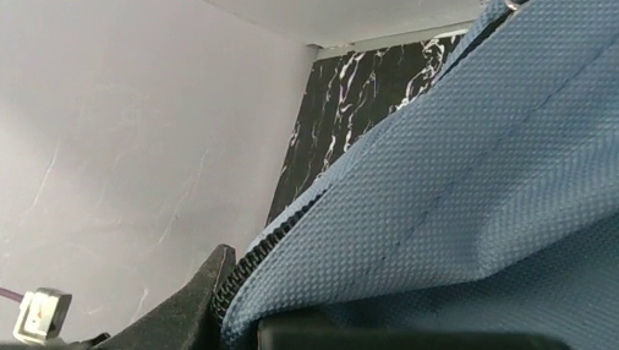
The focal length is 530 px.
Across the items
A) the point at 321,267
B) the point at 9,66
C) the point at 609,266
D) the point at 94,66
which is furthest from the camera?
the point at 94,66

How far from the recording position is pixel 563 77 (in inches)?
3.78

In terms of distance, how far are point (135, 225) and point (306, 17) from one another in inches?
15.47

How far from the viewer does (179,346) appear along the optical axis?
7.1 centimetres

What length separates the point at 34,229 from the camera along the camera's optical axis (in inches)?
27.63

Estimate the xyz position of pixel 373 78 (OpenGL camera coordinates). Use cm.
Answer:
(8.2, 12.5, -70.5)

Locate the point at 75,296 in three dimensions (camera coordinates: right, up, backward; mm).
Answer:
(-340, -176, -737)

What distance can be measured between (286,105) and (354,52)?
17.0 centimetres

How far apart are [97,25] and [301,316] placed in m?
0.743

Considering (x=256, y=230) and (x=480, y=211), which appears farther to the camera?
(x=256, y=230)

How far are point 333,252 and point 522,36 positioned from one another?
5.1 cm

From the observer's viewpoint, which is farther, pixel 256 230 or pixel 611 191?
pixel 256 230

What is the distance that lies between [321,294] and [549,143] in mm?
49

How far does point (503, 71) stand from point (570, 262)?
0.042 meters

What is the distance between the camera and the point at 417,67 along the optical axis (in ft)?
2.092

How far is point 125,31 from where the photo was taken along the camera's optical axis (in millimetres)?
745

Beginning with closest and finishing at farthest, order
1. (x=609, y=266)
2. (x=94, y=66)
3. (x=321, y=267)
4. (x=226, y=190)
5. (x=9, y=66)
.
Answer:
(x=321, y=267)
(x=609, y=266)
(x=9, y=66)
(x=94, y=66)
(x=226, y=190)

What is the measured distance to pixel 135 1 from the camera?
749 millimetres

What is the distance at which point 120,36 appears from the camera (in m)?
0.742

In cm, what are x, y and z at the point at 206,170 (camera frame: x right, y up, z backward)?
(-16.4, 0.6, -82.6)

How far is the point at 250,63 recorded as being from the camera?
85.0 cm

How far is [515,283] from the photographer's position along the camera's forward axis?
10.7 cm

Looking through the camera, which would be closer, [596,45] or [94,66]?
[596,45]
